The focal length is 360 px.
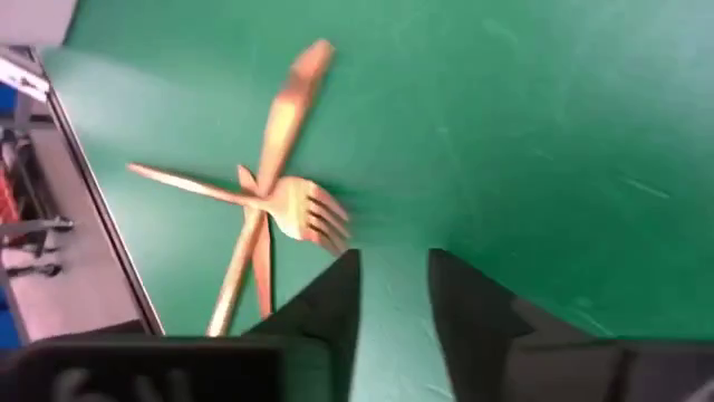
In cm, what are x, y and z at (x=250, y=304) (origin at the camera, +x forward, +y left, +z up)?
(17.2, 5.3, -4.9)

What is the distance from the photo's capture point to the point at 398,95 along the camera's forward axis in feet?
0.378

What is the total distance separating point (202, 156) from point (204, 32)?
0.191ft

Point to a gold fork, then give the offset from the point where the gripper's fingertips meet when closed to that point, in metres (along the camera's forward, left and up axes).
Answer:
[296,207], offset (0.032, 0.036, 0.017)

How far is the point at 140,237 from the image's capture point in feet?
0.762

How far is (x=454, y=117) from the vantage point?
106 millimetres

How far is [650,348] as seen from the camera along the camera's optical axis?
0.034 metres

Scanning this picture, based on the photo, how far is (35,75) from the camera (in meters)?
0.298

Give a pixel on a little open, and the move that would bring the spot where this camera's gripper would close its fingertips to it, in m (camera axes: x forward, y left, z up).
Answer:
(393,280), offset (0.016, 0.000, -0.009)

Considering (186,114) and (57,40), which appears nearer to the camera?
(186,114)

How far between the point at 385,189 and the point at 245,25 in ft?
0.310

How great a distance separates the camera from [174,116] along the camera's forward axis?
19.2cm

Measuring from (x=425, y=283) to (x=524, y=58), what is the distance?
0.234 feet

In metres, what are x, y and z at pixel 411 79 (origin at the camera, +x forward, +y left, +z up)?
(0.112, -0.015, 0.038)

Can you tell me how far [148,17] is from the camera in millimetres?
195

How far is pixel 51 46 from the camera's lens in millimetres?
261

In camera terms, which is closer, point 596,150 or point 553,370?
point 553,370

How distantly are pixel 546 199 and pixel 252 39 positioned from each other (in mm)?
128

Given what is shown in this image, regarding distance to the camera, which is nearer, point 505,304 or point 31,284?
point 505,304
